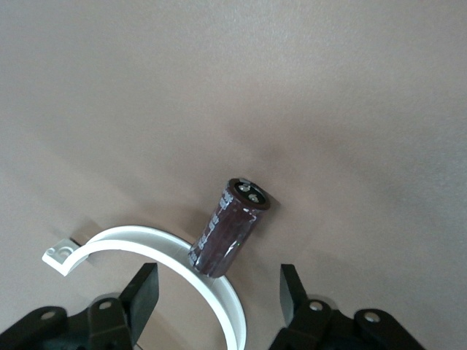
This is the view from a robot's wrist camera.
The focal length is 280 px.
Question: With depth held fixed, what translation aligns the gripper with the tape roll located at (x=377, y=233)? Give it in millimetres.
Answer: I can't tell, because I don't see any tape roll.

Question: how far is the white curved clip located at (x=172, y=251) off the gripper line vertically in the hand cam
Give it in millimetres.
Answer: Up: 8 mm.

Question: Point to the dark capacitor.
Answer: (x=229, y=227)

